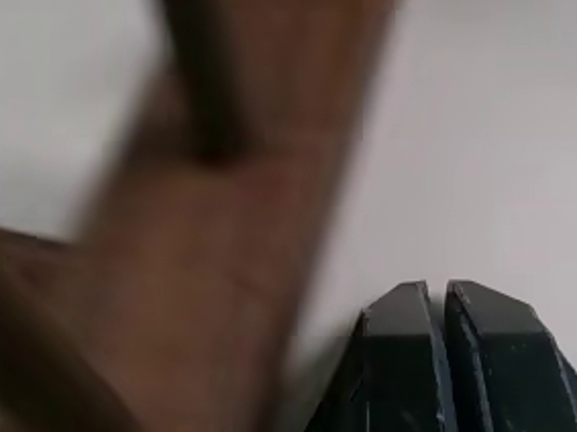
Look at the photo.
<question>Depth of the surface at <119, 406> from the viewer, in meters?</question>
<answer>Close to 0.076 m.</answer>
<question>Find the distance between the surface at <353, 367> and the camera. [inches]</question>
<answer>Its depth is about 2.9 in.</answer>
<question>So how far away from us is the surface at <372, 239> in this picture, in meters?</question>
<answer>I'd estimate 0.105 m.</answer>
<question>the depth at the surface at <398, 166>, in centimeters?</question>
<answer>11.1 cm, roughly.</answer>
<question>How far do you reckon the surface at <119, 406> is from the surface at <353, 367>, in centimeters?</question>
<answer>Somewhere around 2.2 cm.</answer>
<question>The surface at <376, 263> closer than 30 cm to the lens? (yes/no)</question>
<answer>yes</answer>
